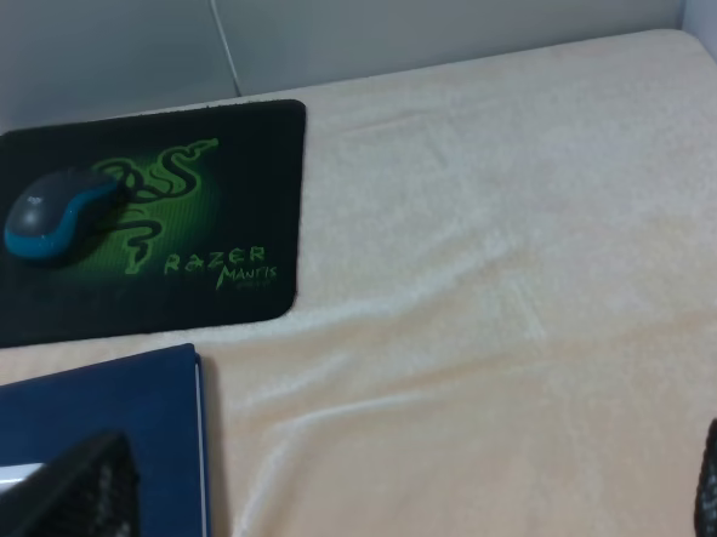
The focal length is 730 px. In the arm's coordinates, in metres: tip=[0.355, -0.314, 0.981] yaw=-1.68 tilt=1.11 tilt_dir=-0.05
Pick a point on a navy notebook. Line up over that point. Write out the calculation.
Navy notebook: at (147, 394)
Where the gripper would land: below the image
Error right in the image: about -0.173 m
Error up in the image: about 0.187 m
Image right, in the arm's axes = (cos(yaw), sin(yaw)) = (cos(-1.68), sin(-1.68)) = (-0.109, -0.994)
Image up, in the arm's axes = (-sin(yaw), cos(yaw)) = (0.994, -0.109)
Move = error right * image right + error up * image up = -0.173 * (-0.109, -0.994) + 0.187 * (0.994, -0.109) = (0.205, 0.152) m
Target = tip + move = (0.355, -0.314) + (0.205, 0.152) = (0.560, -0.162) m
Distance to move = sqrt(0.205^2 + 0.152^2) = 0.255 m
Lined up before moving (within 0.02 m)? 0.255 >= 0.02, so no
